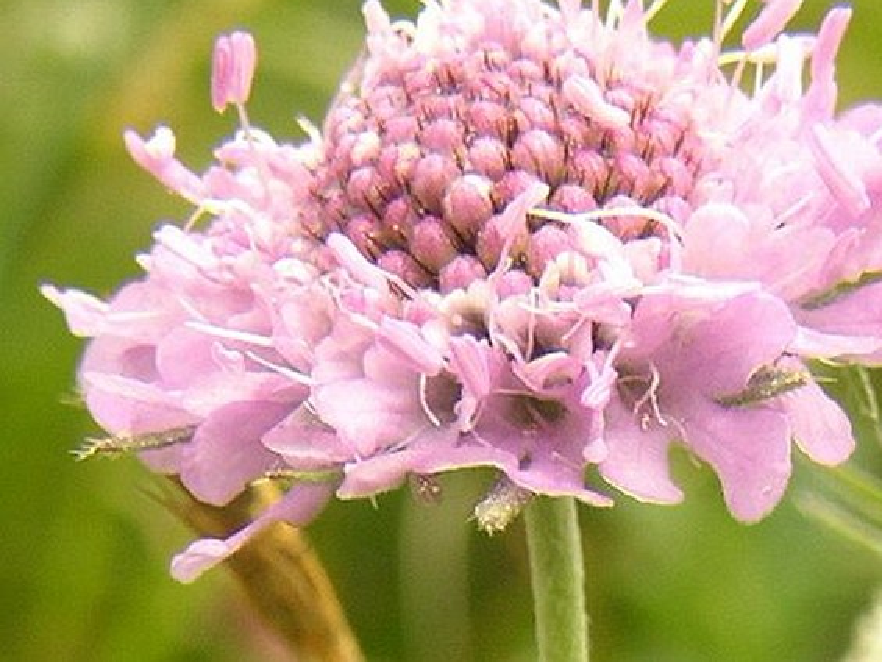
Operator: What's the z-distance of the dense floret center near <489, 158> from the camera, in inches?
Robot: 4.8 inches from the camera.
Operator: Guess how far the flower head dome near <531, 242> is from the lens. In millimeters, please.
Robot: It's about 120 millimeters away.
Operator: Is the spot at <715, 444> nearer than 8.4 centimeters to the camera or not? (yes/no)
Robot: no
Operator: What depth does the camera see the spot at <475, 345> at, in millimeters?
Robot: Maybe 115 millimeters.
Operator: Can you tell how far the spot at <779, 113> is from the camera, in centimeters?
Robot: 12.7 centimeters.
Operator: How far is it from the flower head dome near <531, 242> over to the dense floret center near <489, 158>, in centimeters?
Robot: Roughly 0.4 centimeters in a straight line.
